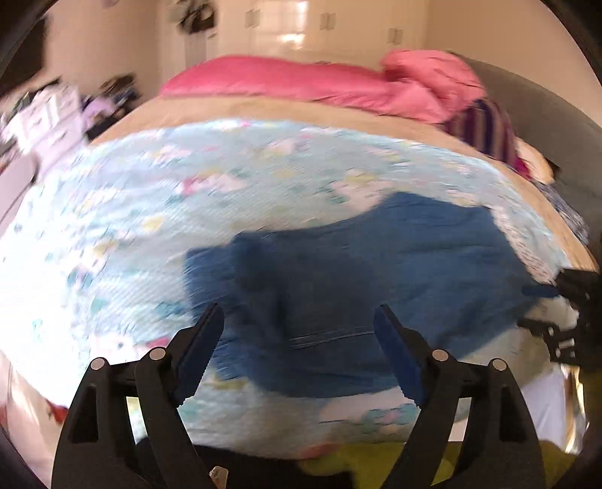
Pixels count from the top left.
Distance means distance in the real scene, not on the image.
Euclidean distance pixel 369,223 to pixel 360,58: 270.9 centimeters
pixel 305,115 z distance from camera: 61.3 centimeters
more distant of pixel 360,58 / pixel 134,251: pixel 360,58
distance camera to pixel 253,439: 12.4 centimeters
